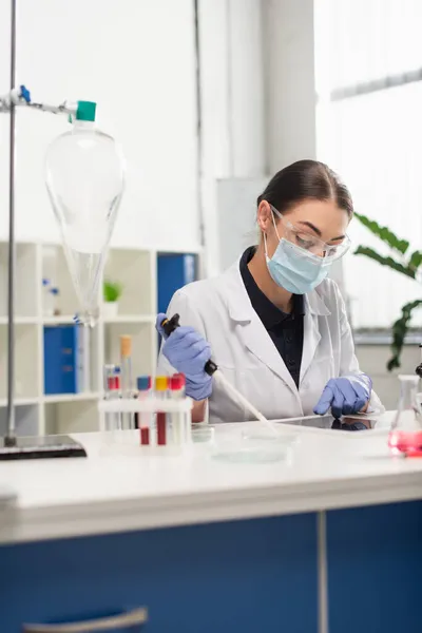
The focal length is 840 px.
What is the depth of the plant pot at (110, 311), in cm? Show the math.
Edges: (109, 301), (109, 320)
Actual span ≈ 8.4 cm
Apparent span = 320 − 301 = 19 px
Distance from the camera = focal length × actual span ÷ apparent span = 840 × 8.4 ÷ 19 = 371.4 cm
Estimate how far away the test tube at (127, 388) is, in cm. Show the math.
Edges: (125, 335), (128, 429)
Actual span ≈ 15.8 cm
Apparent span = √((128 − 125)² + (429 − 335)²) = 94 px
Distance from the camera = focal length × actual span ÷ apparent span = 840 × 15.8 ÷ 94 = 141.2 cm
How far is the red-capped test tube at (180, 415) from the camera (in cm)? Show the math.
Edges: (180, 373), (180, 444)
Actual span ≈ 11.6 cm
Apparent span = 444 − 373 = 71 px
Distance from the camera = focal length × actual span ÷ apparent span = 840 × 11.6 ÷ 71 = 137.2 cm
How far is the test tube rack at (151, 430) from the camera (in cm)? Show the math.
Edges: (99, 427), (191, 420)
Actual span ≈ 15.1 cm
Apparent span = √((191 − 99)² + (427 − 420)²) = 92 px
Distance from the camera = focal length × actual span ÷ apparent span = 840 × 15.1 ÷ 92 = 137.9 cm
